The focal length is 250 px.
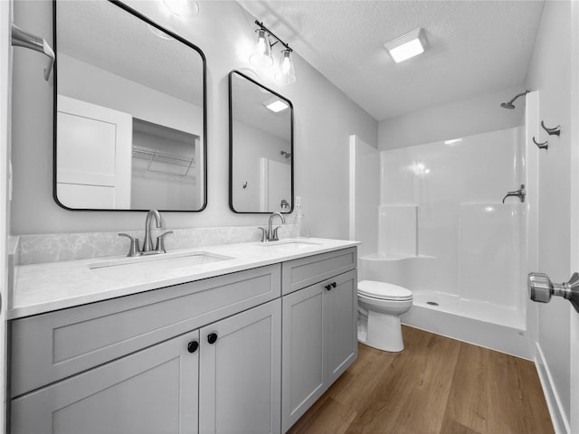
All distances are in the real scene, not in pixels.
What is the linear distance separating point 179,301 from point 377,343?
71.6 inches

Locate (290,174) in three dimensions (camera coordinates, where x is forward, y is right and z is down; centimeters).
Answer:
(191, 1, -33)

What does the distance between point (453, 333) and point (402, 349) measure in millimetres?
585

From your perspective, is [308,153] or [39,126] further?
[308,153]

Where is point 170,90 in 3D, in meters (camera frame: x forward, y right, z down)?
(1.27, -0.61, -0.65)

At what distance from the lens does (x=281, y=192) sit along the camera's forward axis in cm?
184

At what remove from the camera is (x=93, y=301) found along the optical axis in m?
0.57

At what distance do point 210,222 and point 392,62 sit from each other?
2.04 meters

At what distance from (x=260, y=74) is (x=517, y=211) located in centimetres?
271

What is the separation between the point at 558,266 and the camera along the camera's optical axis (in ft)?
4.03

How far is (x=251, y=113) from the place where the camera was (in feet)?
5.35

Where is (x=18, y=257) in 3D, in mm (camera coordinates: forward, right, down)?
(837, -920, 137)

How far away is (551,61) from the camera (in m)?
1.41

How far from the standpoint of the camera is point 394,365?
5.84 ft

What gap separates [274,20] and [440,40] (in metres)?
1.25

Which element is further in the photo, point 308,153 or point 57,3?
point 308,153

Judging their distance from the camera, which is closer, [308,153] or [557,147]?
[557,147]

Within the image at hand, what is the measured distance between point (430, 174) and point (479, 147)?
20.6 inches

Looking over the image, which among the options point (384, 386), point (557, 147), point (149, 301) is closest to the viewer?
point (149, 301)

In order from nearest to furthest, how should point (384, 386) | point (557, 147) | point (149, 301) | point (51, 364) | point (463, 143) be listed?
point (51, 364)
point (149, 301)
point (557, 147)
point (384, 386)
point (463, 143)

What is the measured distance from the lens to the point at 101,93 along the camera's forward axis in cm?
104

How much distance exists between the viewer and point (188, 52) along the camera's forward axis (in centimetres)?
132

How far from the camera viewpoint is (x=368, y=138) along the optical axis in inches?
124
